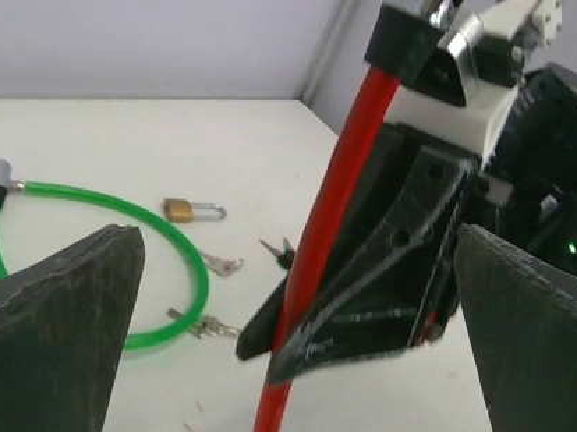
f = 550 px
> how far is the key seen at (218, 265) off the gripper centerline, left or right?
Roughly 8.3 centimetres left for the key seen at (218, 265).
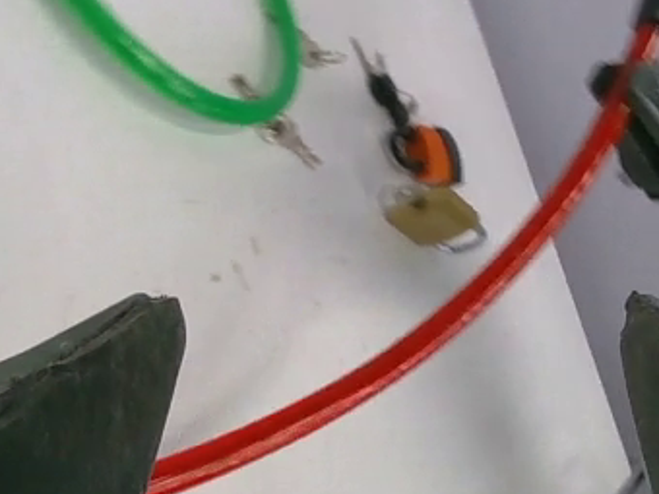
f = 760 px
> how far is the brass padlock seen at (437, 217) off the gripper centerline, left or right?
Roughly 2.3 centimetres right for the brass padlock seen at (437, 217).
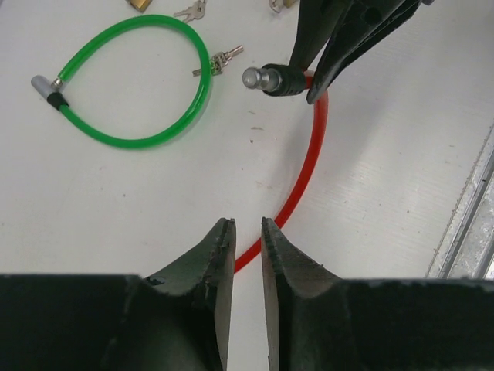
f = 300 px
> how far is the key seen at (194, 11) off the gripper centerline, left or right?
Roughly 7.4 centimetres left for the key seen at (194, 11).
